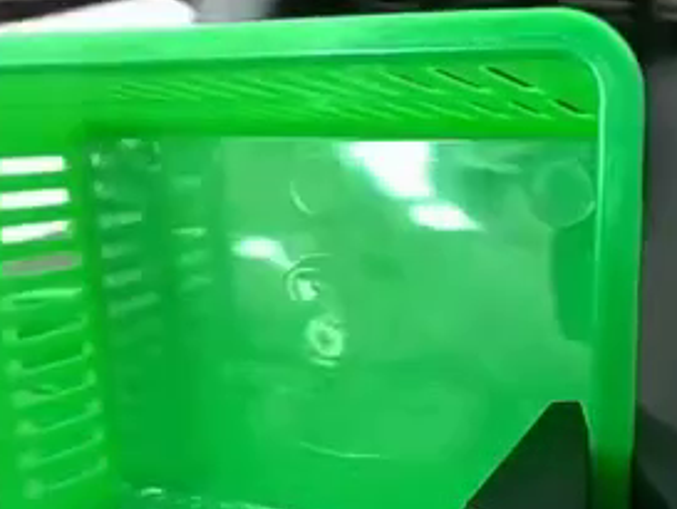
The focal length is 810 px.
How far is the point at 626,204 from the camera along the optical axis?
0.080m

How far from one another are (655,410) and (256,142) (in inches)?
10.86

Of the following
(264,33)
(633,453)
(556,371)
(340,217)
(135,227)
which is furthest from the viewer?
(135,227)

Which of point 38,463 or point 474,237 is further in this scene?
point 38,463

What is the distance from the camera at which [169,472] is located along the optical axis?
0.201 m

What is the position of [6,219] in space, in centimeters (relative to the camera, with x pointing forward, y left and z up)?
(19.2, 6.9, 0.7)

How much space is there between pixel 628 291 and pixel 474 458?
0.087 meters

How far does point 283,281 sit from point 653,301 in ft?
0.939

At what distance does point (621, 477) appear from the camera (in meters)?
0.083

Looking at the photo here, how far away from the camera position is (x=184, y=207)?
19.4cm

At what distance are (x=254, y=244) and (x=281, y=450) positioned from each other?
0.046m

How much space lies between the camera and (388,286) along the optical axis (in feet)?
0.551

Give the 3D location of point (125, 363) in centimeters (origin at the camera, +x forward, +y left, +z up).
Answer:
(20.5, 4.9, -2.6)

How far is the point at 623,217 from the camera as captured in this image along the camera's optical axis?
3.14 inches

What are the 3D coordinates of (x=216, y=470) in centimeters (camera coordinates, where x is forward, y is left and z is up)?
(19.3, 2.7, -5.0)

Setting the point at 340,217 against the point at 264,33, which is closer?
the point at 264,33

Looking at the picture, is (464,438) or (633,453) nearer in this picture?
(633,453)

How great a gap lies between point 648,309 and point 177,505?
0.948 ft

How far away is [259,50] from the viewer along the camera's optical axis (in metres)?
0.106

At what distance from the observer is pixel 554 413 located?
97mm

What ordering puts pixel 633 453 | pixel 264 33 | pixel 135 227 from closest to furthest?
1. pixel 633 453
2. pixel 264 33
3. pixel 135 227

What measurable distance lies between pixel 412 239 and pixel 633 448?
0.086 meters

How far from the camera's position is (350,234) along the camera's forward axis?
17.2 centimetres
